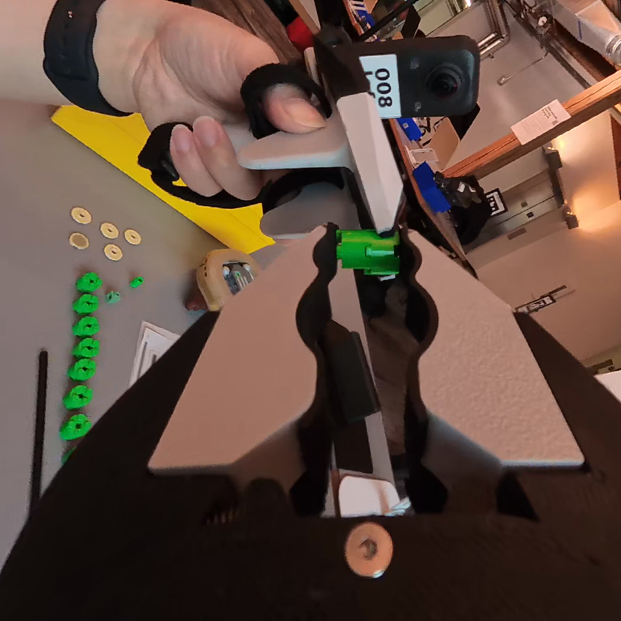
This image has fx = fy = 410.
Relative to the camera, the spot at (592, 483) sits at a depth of 58 mm.
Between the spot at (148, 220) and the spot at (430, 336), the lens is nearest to the spot at (430, 336).
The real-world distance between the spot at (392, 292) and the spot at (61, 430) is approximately 3165 mm.
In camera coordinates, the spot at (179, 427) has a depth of 76 mm.
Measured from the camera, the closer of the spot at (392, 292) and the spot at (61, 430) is the spot at (61, 430).
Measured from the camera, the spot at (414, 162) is 2589 mm away.
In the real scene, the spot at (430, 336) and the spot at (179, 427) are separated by 53 mm, point to point.
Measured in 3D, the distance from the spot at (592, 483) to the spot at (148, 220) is 510 mm.
